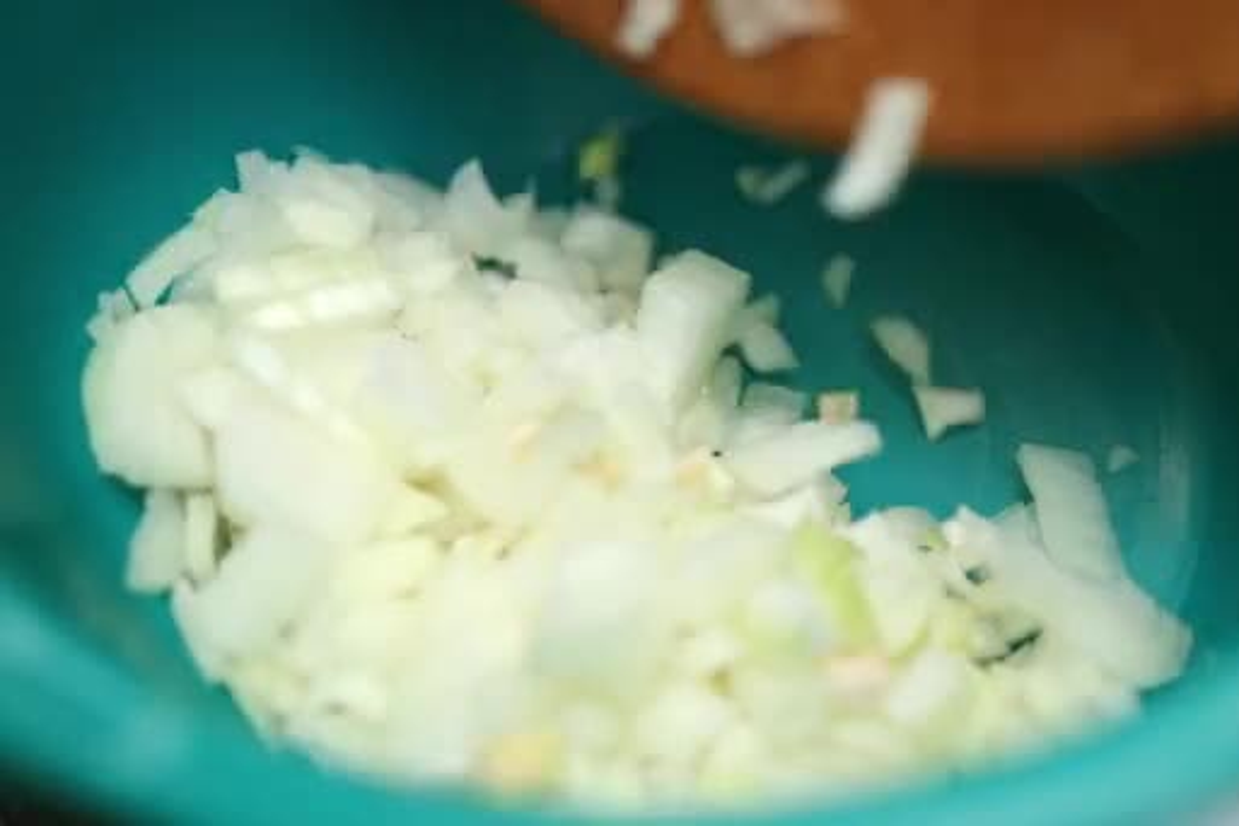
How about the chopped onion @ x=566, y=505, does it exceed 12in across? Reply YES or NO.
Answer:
NO
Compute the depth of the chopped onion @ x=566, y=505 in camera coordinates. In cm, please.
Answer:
roughly 35.0cm
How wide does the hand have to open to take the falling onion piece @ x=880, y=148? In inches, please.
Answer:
roughly 0.3in
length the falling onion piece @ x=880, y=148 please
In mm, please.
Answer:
roughly 17mm
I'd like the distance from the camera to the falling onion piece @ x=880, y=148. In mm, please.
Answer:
roughly 312mm
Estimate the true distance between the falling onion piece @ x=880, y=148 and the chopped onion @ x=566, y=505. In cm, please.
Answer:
roughly 6.5cm
